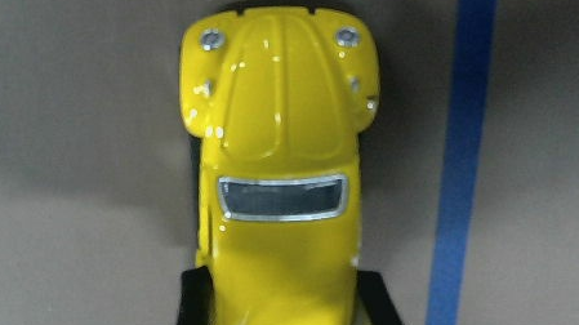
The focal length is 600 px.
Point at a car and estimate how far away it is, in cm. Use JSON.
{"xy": [280, 83], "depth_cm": 13.9}
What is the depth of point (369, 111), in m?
0.145
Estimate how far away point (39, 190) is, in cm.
17.2
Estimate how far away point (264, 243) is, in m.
0.141
